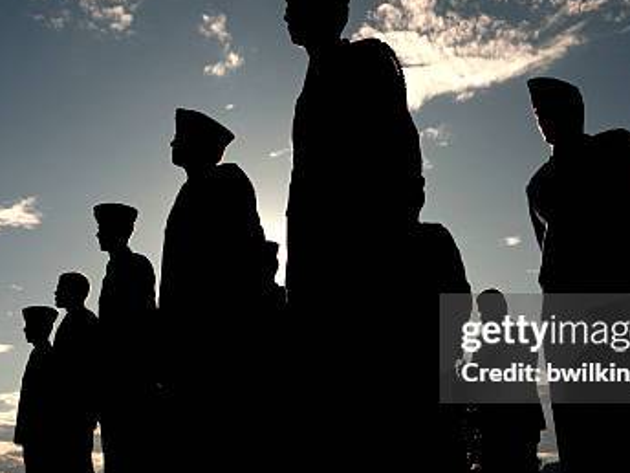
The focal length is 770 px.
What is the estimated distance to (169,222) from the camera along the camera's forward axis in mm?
5663

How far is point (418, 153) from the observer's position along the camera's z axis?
3.52 meters

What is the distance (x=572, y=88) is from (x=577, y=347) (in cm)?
151

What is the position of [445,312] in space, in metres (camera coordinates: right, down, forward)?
(0.72, 0.42, 4.21)

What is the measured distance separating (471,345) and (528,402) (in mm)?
920

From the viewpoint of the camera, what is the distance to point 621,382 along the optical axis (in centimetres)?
389

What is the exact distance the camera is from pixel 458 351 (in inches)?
237

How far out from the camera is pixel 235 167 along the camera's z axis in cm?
566

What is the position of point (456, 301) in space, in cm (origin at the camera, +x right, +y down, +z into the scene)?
(89, 41, 479)

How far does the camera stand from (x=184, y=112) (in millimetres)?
6012

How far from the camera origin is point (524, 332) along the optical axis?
25.9 feet

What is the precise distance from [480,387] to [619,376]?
11.5 feet

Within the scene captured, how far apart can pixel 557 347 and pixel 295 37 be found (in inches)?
84.5

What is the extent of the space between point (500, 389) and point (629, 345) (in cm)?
362

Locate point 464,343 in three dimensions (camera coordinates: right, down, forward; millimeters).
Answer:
(1283, 921, 6599)

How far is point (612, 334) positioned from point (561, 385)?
399 mm

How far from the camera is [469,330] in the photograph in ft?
22.5

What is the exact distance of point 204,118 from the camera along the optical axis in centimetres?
597
